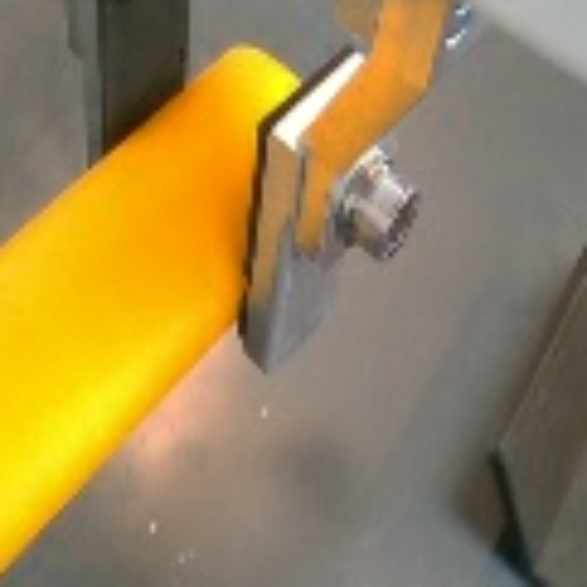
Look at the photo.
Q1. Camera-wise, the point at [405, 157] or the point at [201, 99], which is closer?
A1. the point at [201, 99]

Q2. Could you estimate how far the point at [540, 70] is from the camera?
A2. 17.0 inches

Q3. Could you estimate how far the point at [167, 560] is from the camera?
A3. 9.7 inches

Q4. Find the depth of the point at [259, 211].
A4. 5.0 inches

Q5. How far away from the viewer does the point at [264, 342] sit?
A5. 5.5 inches

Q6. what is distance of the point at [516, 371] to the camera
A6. 12.6 inches

